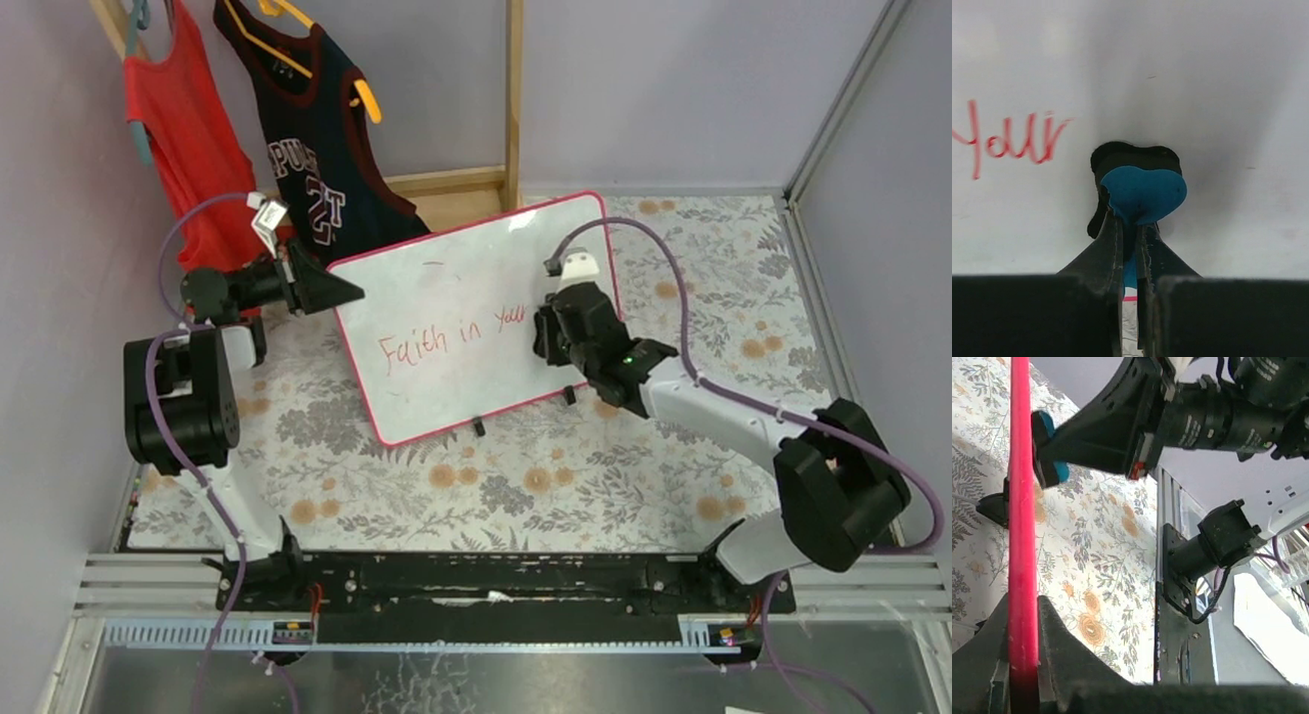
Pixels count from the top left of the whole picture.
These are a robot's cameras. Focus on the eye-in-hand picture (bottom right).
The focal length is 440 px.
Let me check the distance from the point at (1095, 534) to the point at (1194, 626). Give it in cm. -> 21.6
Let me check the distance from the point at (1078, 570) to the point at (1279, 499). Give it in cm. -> 30.6
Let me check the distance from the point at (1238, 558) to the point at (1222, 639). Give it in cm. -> 14.6
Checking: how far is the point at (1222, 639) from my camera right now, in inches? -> 30.1
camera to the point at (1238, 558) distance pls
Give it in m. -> 0.710
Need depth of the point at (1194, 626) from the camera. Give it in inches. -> 28.1
